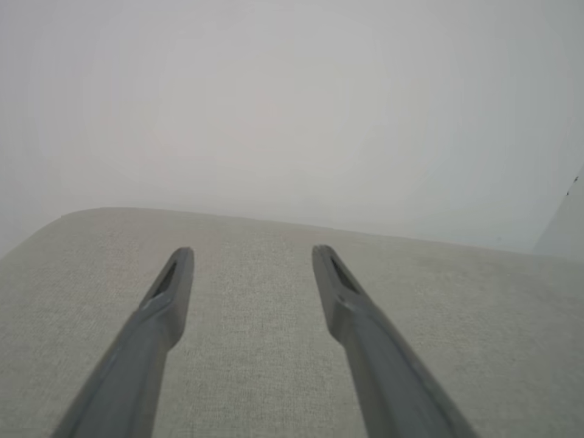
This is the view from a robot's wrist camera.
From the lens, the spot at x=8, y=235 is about 62.7 cm away.
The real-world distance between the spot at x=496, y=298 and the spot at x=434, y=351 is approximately 12.6 cm.
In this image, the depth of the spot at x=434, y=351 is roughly 27.8 cm.
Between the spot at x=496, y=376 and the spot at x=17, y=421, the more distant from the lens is the spot at x=496, y=376.
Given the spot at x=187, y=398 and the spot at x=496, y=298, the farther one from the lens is the spot at x=496, y=298.
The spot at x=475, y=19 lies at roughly 53.9 cm from the camera.
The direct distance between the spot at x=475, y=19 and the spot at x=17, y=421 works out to 79.2 cm.
